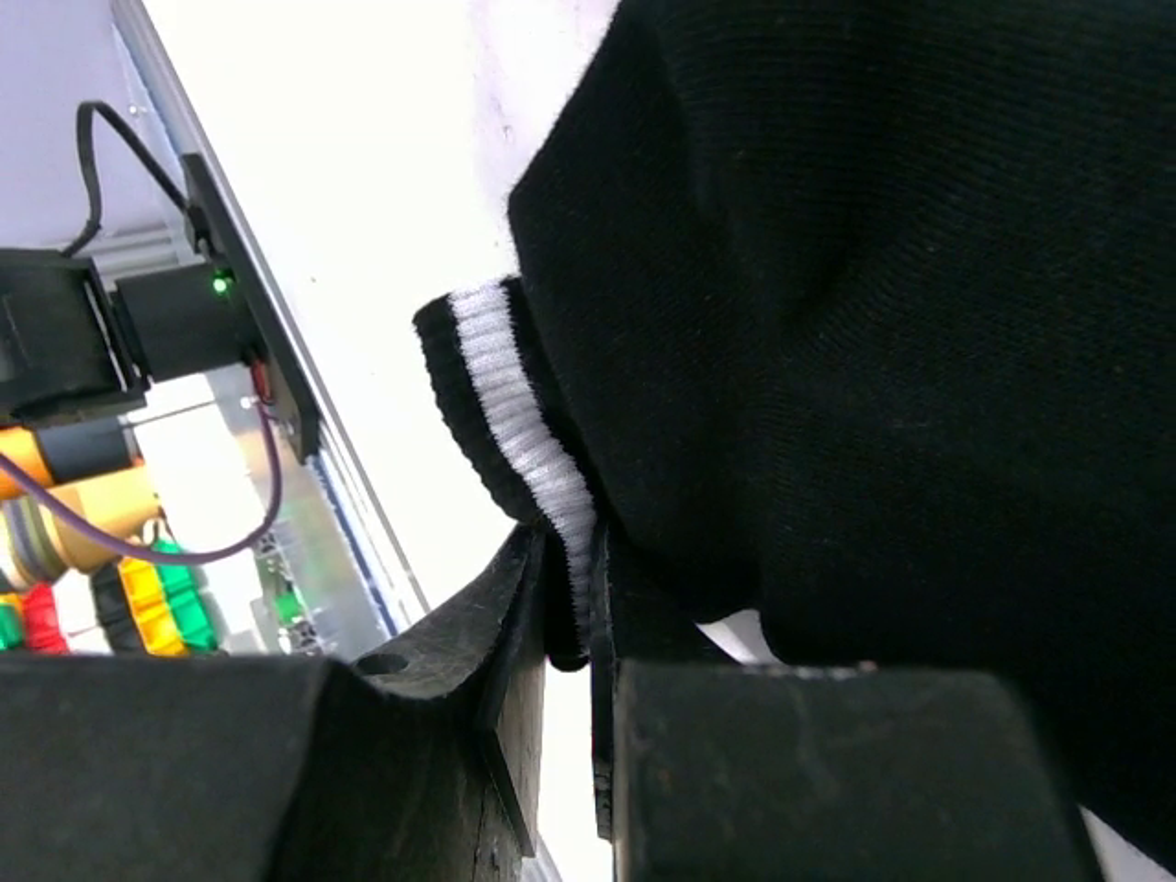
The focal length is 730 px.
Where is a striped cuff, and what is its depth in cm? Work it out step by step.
Position in the image: (491, 408)
Edge pixels: (485, 483), (570, 454)
Size in pixels = sqrt((570 - 485)^2 + (483 - 454)^2) = 90 px
True size: about 1.6 cm
Distance from the camera = focal length * true size / size in pixels = 730 * 1.6 / 90 = 13.0 cm
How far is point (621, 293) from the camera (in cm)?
9.9
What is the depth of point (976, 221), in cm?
6.8
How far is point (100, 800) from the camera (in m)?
0.030
